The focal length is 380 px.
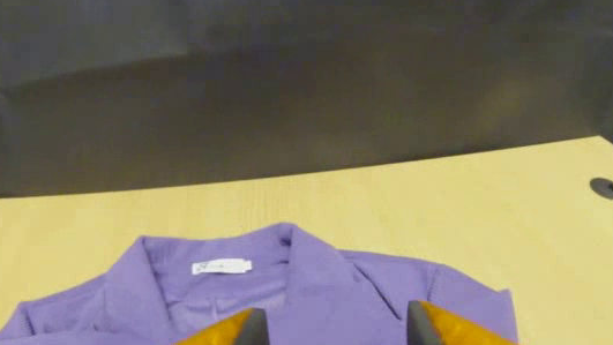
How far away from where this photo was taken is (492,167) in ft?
1.564

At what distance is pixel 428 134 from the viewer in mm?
489

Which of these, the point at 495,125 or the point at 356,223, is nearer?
the point at 356,223

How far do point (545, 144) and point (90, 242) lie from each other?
686mm

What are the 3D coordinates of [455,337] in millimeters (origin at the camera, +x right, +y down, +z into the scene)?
(50, 65, 108)

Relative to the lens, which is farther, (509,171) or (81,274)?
(509,171)

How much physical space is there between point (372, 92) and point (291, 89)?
101 mm

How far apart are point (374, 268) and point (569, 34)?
46.1 cm

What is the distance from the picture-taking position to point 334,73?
0.423 m

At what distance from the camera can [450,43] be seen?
40.7 cm

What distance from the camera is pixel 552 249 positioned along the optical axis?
32.8cm

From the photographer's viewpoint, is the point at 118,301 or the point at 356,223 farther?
the point at 356,223

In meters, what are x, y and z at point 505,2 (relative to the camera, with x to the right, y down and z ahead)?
(0.249, -0.243, 0.373)

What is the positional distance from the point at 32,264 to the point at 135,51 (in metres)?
0.322

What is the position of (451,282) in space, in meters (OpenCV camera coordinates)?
(0.130, 0.115, 0.304)

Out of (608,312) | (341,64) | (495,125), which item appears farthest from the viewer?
(495,125)

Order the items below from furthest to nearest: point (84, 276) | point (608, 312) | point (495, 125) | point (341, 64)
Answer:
point (495, 125) > point (341, 64) > point (84, 276) > point (608, 312)

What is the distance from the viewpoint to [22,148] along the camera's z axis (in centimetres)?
45.3

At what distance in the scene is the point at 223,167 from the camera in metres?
0.492

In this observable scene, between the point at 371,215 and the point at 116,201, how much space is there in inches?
13.56

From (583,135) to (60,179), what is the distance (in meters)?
0.881

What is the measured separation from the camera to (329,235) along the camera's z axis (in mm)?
392

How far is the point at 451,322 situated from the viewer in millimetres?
119
